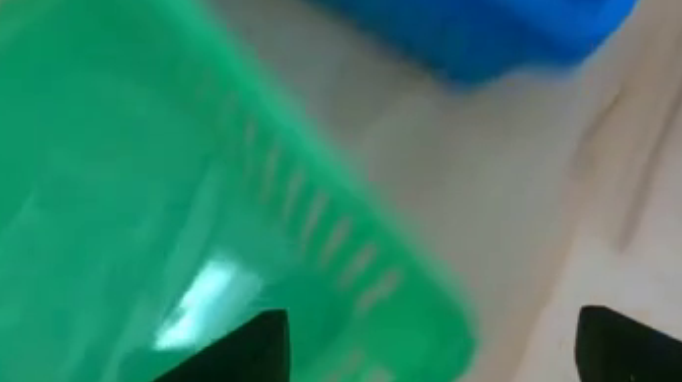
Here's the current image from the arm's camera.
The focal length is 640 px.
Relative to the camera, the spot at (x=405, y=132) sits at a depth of 9.2 inches.
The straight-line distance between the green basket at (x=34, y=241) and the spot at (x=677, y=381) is 8.0 inches.
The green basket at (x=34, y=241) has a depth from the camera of 8.6 inches.
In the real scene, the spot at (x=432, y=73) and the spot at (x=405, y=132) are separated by 1.0 inches, point to point.
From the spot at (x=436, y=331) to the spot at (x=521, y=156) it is 2.8 inches.
